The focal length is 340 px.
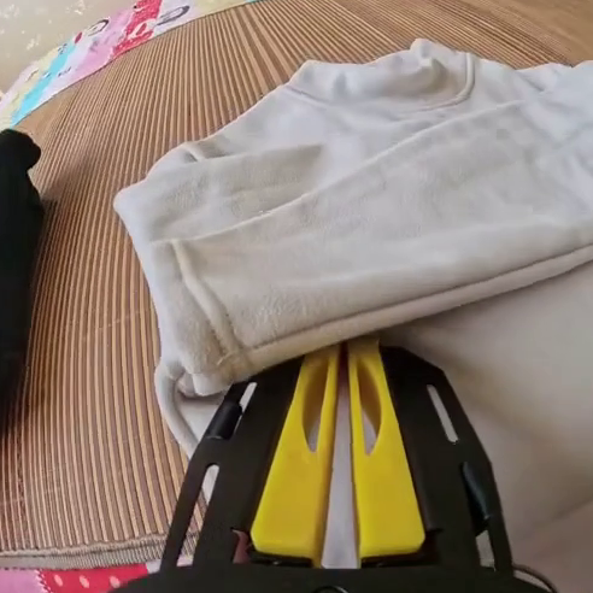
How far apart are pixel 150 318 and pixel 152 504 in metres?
0.140

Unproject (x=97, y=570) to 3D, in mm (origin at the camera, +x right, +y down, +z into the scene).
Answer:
(-158, 192, 176)

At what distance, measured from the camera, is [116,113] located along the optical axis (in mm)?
505

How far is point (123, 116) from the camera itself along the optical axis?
1.598ft

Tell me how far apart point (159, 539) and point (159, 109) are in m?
0.537

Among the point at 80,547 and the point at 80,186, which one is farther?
the point at 80,186

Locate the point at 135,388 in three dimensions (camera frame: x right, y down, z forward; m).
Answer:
(-0.122, 0.065, 0.234)

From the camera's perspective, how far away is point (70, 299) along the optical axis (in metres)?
0.302

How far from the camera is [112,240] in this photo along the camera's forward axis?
326 mm

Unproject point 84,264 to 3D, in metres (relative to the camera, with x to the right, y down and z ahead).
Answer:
(-0.221, -0.038, 0.322)

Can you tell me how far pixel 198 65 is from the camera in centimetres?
52.6

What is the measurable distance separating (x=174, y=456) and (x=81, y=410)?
0.101m

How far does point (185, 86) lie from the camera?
486 millimetres

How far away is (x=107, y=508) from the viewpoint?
0.194 m

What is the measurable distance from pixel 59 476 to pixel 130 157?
0.369 meters

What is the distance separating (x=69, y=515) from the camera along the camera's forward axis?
197 mm

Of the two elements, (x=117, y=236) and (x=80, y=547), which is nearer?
(x=80, y=547)

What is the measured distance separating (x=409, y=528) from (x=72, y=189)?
0.527 meters

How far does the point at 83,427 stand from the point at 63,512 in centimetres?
7.3

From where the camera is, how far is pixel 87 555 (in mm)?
178
